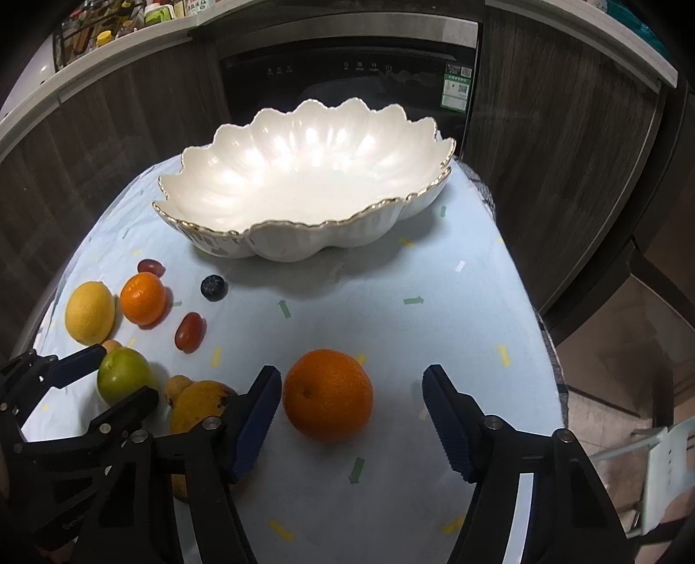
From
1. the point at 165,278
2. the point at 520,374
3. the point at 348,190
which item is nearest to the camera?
the point at 520,374

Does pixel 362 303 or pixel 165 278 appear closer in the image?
pixel 362 303

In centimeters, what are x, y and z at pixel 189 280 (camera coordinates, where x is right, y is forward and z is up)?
(-14.3, 20.6, 1.6)

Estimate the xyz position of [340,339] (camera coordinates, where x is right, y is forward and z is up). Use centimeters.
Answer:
(-0.7, 16.9, -2.6)

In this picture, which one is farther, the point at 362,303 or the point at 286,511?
the point at 362,303

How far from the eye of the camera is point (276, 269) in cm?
20.7

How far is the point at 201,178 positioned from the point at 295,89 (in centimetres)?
36.3

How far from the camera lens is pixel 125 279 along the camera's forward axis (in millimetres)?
209

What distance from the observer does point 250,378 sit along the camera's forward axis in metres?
0.15

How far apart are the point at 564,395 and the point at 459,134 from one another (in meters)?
0.43

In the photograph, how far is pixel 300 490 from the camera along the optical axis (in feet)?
0.38

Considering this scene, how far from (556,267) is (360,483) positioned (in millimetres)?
590

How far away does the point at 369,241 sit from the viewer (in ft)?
0.58

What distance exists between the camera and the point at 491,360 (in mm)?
151

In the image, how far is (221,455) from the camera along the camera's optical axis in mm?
62

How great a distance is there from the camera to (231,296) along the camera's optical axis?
0.19 m

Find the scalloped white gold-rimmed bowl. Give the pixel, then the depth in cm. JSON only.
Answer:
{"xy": [278, 250], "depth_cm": 15.5}

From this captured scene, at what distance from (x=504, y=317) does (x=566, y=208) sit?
0.39 meters
